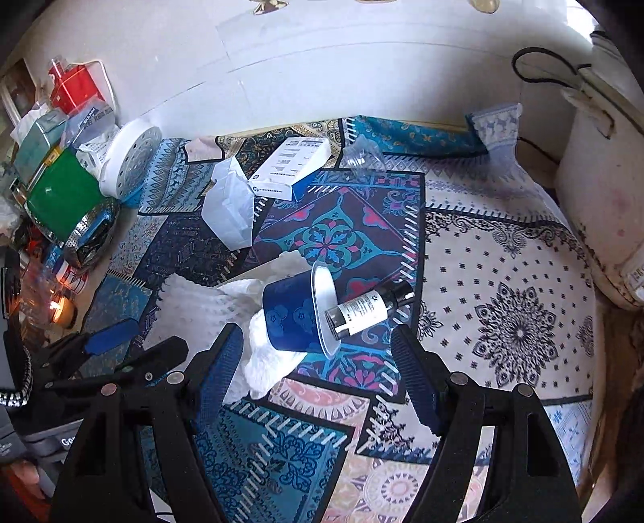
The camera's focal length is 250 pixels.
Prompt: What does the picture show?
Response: A robot or hand-held gripper reaches over a table with a patchwork-patterned cloth, where a tipped cup, a small bottle, crumpled tissue and a small box lie beside a pile of clutter.

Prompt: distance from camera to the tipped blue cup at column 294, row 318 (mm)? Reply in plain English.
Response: The camera sees the tipped blue cup at column 294, row 318 at a depth of 154 mm.

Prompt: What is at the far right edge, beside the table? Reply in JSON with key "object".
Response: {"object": "large white container"}

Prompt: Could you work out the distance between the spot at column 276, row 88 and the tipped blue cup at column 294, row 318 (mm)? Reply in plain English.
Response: In the real scene, the spot at column 276, row 88 and the tipped blue cup at column 294, row 318 are separated by 335 mm, point to point.

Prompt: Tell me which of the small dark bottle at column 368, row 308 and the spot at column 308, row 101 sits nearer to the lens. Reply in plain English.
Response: Of the small dark bottle at column 368, row 308 and the spot at column 308, row 101, the one in front from the camera's view is the small dark bottle at column 368, row 308.

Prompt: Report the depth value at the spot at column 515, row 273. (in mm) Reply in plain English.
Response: The z-distance from the camera to the spot at column 515, row 273 is 186 mm.

